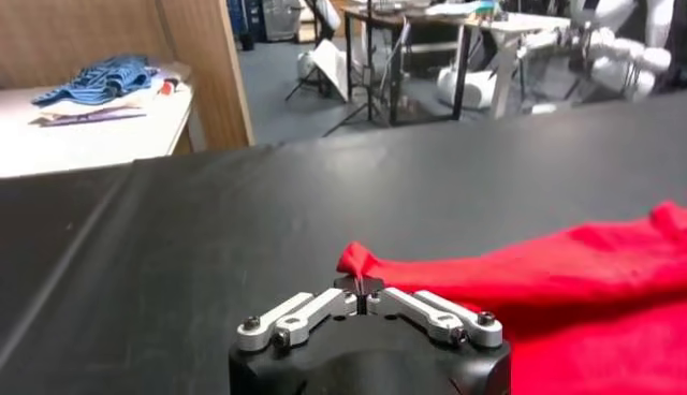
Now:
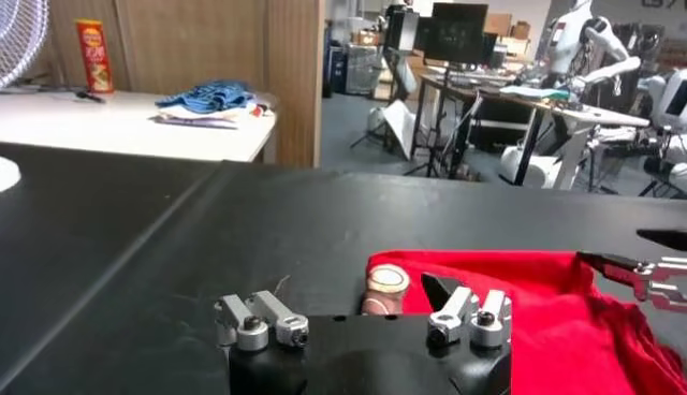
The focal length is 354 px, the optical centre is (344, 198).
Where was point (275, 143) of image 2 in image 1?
[199, 120]
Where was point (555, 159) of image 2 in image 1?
[489, 74]
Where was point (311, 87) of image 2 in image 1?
[223, 46]
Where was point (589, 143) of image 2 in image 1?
[518, 52]
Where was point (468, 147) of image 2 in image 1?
[404, 77]
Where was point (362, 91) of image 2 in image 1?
[285, 36]
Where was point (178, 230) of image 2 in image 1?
[92, 268]
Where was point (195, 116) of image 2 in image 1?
[90, 109]
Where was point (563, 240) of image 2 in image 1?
[519, 174]
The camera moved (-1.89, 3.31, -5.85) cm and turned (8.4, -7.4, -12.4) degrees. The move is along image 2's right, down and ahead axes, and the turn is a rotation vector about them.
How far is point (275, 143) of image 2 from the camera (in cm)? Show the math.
Same point in image 1: (199, 120)
Lens distortion: small
Without the rotation = (199, 120) rotated by (-8.4, 7.4, 12.4) degrees = (266, 152)
Parallax in x = 266 - 275 = -9 px, too small to triangulate
Depth ≈ 120.7 cm
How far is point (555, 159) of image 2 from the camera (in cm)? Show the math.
Same point in image 1: (489, 74)
Lens distortion: small
Without the rotation = (489, 74) rotated by (-8.4, 7.4, 12.4) degrees = (558, 163)
Parallax in y = 163 - 159 = 4 px, too small to triangulate
Depth ≈ 263.3 cm
